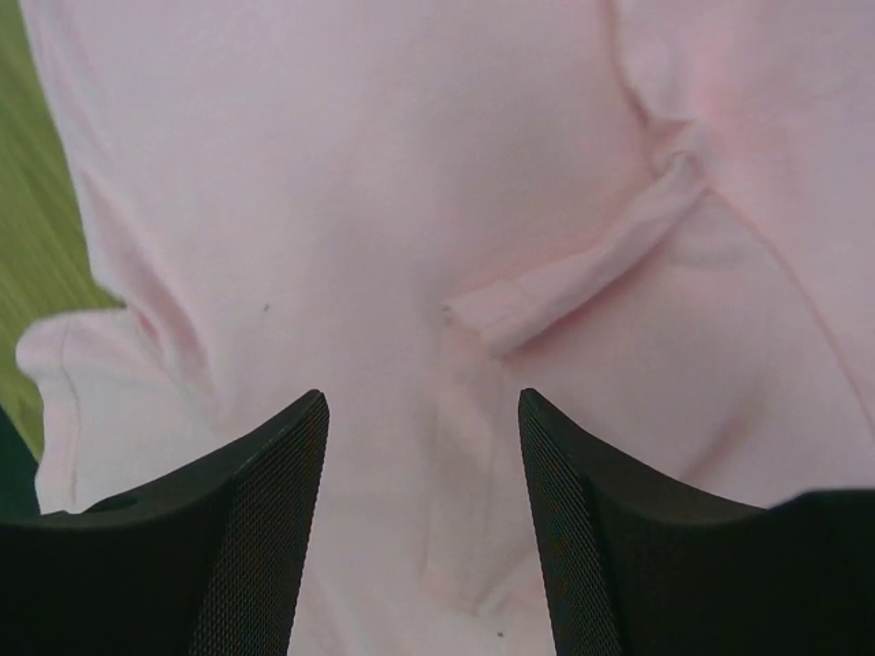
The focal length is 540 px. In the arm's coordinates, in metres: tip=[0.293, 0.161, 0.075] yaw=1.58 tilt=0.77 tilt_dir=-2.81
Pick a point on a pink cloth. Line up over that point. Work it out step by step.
Pink cloth: pixel (417, 211)
Spot straight below the gripper: (469, 361)
Gap right in the image ≈ -0.019 m
Gap up in the image ≈ 0.055 m
Image right, in the arm's axes = (cos(yaw), sin(yaw)) = (cos(1.58), sin(1.58)) = (-0.009, 1.000)
Image up, in the arm's axes = (-sin(yaw), cos(yaw)) = (-1.000, -0.009)
Move = gap right × image right + gap up × image up = -0.019 × (-0.009, 1.000) + 0.055 × (-1.000, -0.009) = (-0.055, -0.019) m
Goal = tip + move = (0.293, 0.161) + (-0.055, -0.019) = (0.238, 0.142) m
Distance to move = √((-0.055)² + (-0.019)²) = 0.058 m
Lined up to begin with (within 0.02 m)? 0.058 ≥ 0.02, so no
